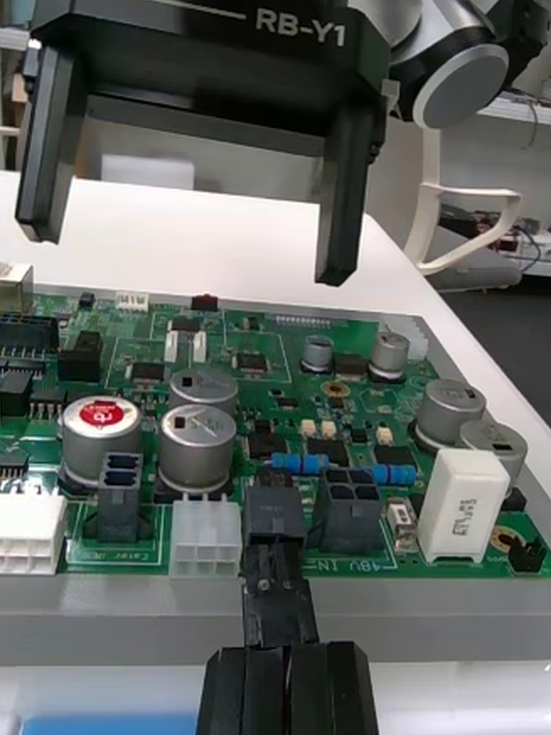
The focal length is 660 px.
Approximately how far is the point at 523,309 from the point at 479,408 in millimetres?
3352

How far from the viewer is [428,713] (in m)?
0.171

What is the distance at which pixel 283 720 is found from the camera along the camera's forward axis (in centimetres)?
8.9

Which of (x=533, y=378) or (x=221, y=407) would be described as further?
(x=533, y=378)

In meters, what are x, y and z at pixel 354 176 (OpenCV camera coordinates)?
(0.027, -0.064, 0.221)

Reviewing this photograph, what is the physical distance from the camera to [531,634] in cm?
14.3

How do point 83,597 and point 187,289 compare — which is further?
point 187,289

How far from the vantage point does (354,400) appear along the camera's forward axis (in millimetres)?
212

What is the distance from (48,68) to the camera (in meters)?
0.210

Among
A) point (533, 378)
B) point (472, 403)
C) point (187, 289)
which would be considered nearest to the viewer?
point (472, 403)

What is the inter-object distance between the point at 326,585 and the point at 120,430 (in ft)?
0.189

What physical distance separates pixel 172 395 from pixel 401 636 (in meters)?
0.082

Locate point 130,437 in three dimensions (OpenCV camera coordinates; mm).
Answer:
(-34, 16, 156)

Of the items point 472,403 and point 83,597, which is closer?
point 83,597

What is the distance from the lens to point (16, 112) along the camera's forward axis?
2.444m

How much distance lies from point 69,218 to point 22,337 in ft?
2.290

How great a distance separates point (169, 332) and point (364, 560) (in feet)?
0.377

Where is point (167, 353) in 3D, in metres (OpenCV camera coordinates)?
(-0.035, -0.005, 0.220)

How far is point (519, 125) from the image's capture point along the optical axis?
3228 mm

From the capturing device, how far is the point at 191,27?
0.200 metres

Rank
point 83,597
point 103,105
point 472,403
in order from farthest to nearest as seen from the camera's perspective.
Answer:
point 103,105, point 472,403, point 83,597

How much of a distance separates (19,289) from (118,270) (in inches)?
19.47

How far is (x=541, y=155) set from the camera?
10.936ft
